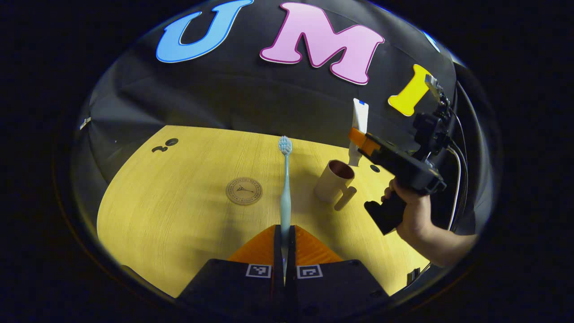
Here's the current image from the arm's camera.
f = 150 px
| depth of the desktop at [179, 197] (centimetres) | 26.1 |
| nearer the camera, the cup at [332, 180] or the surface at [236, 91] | cup at [332, 180] |
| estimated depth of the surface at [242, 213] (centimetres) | 28.2 |
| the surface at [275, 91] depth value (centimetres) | 40.4 |
